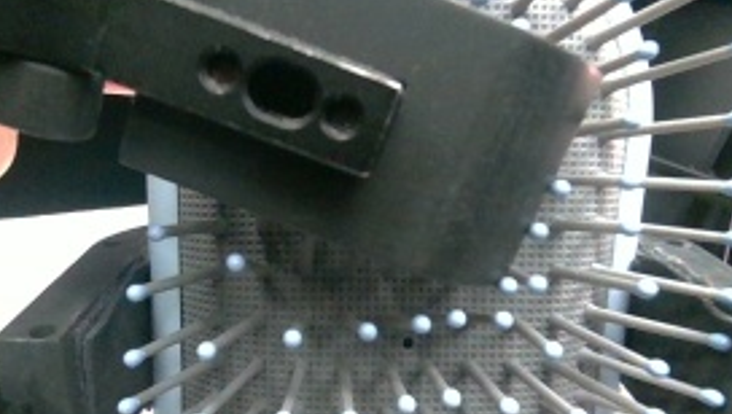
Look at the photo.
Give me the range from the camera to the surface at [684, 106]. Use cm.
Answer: 152.7 cm
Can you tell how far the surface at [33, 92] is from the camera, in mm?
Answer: 60 mm
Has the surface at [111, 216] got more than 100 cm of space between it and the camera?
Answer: no
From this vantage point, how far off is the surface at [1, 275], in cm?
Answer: 33.5 cm
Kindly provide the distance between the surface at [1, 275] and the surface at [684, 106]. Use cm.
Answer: 159.5 cm
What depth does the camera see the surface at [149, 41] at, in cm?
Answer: 5.9 cm
